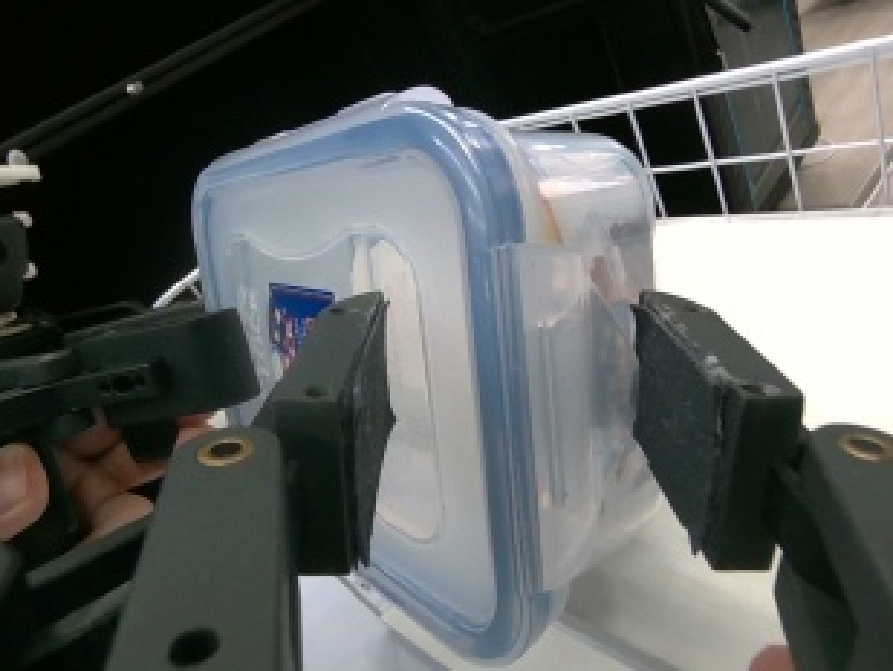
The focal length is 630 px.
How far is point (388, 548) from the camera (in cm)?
14.4
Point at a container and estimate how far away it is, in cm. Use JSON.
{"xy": [443, 212], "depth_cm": 9.5}
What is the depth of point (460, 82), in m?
1.442
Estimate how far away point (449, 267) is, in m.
0.097
